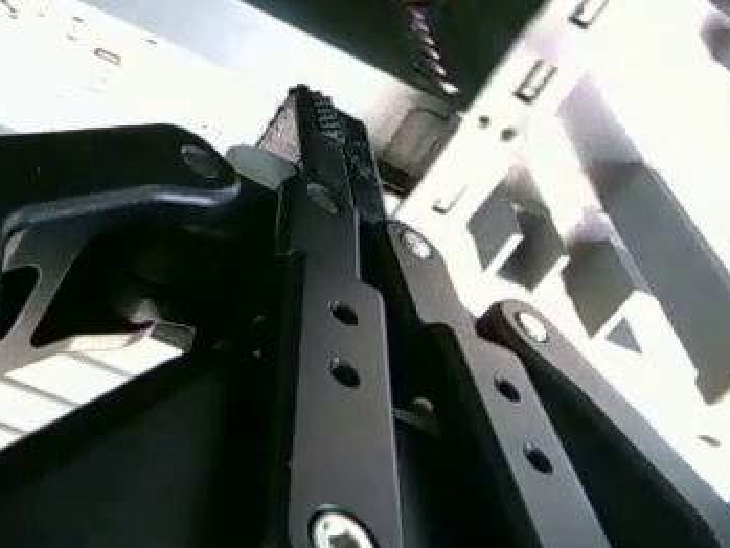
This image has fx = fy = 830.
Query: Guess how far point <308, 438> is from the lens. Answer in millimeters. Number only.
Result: 76
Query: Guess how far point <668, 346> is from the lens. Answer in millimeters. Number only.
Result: 491
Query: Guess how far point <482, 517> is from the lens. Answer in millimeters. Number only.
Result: 86
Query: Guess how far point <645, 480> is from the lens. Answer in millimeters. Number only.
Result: 105
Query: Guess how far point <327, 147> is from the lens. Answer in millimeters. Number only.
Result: 144
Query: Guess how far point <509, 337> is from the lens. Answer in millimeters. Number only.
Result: 122
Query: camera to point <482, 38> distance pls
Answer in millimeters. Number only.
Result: 231
